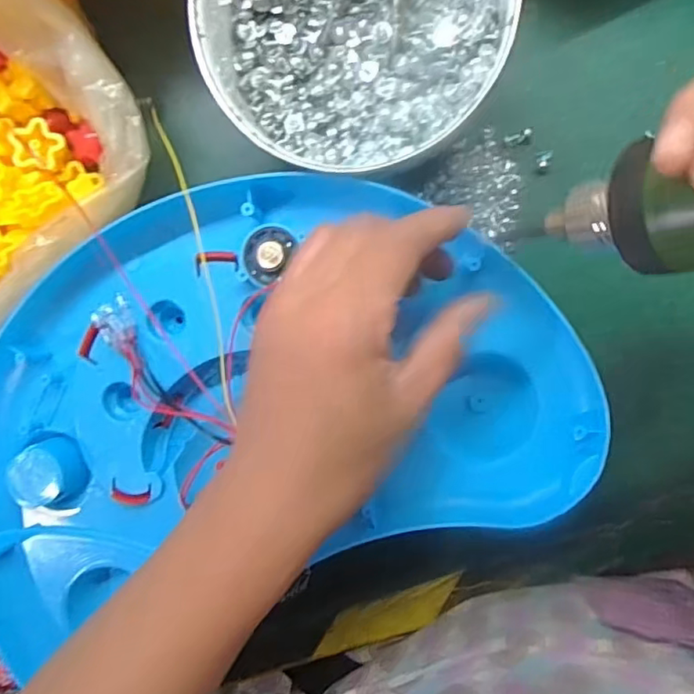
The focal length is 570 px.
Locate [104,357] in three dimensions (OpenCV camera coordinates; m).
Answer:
(-0.128, 0.006, 0.307)

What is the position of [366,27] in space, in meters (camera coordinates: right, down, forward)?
(0.010, -0.159, 0.289)

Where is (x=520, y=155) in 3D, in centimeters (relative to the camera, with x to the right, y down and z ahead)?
(9.1, -10.0, 29.9)

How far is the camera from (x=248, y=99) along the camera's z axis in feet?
0.98

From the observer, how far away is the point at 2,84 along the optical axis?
0.982ft

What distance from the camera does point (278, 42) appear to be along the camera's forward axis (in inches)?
11.72

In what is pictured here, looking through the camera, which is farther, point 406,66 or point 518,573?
point 518,573

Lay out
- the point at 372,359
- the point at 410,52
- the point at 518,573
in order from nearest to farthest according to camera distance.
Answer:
the point at 372,359 → the point at 410,52 → the point at 518,573

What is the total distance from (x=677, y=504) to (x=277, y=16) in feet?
1.09

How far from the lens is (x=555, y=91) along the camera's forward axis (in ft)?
0.98

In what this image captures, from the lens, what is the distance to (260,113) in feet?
0.98

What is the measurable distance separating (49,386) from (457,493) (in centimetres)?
22.4

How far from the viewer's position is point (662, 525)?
0.31 meters

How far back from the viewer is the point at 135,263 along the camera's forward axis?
288mm

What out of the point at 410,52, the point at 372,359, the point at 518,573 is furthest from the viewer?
the point at 518,573

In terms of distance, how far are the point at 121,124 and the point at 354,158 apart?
0.376 ft

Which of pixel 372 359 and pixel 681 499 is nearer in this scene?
pixel 372 359

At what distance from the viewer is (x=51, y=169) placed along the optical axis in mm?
313

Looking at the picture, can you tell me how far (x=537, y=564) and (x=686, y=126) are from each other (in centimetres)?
25.9

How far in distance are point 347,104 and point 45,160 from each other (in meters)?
0.16

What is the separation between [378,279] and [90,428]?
0.20 meters

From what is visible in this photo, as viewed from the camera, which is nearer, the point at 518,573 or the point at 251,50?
the point at 251,50

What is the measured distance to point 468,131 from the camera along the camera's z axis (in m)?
0.30
